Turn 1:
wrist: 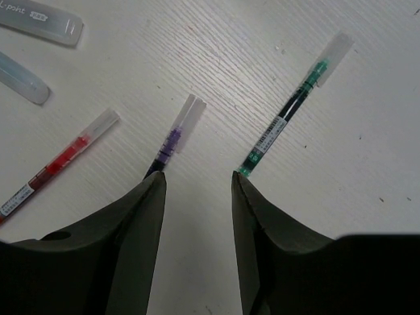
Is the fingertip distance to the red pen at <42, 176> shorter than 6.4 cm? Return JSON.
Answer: {"estimate": false}
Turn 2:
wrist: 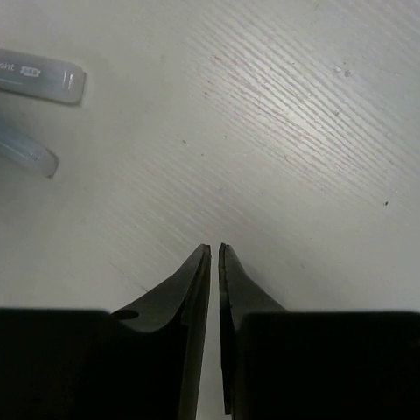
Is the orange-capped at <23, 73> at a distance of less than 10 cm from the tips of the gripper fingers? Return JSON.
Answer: {"estimate": false}
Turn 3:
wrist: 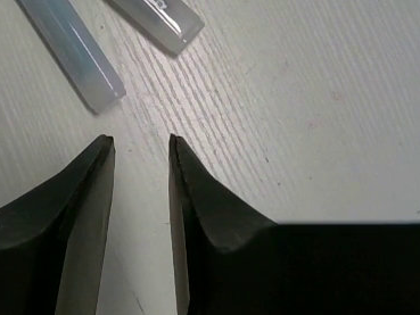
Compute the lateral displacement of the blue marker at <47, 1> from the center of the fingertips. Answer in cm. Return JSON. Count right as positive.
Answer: {"right_cm": -4.8}
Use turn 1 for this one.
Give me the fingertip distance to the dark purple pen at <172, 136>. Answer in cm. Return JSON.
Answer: {"estimate_cm": 9.8}
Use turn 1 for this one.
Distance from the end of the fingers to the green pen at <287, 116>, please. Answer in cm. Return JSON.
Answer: {"estimate_cm": 11.8}
